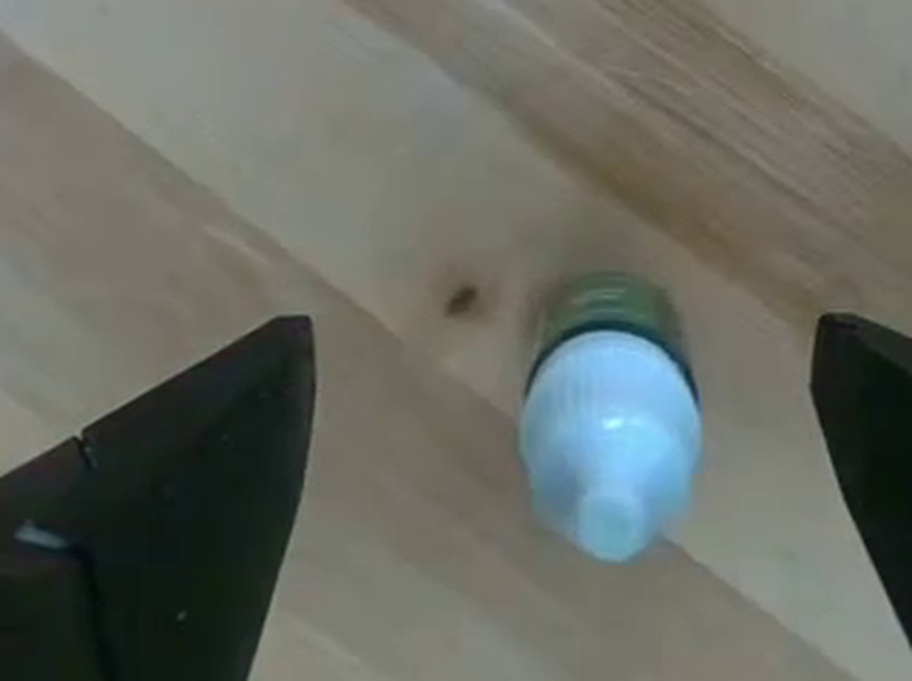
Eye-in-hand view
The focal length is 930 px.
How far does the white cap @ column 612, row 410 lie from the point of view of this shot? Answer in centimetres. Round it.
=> 8
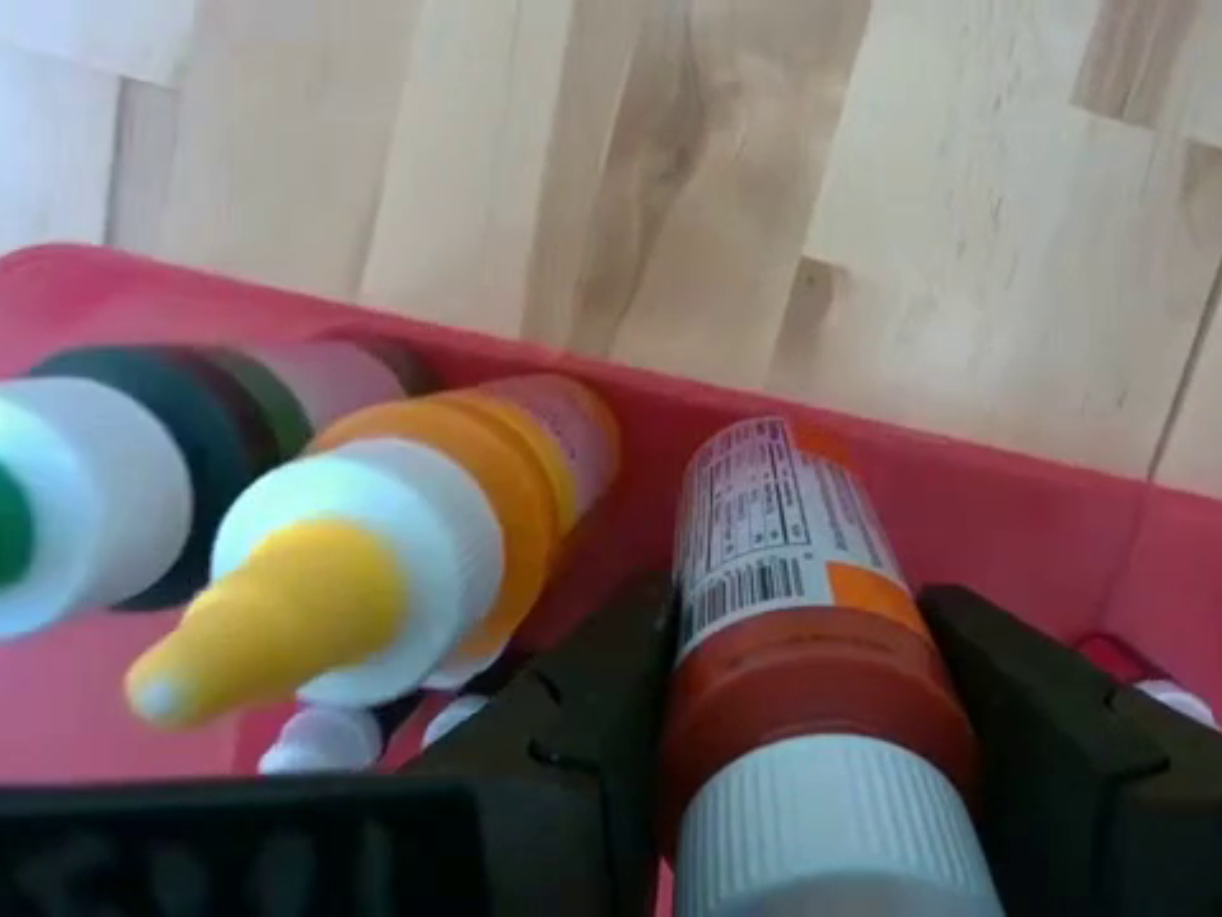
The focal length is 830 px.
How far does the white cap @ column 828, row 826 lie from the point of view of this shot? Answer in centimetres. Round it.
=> 6
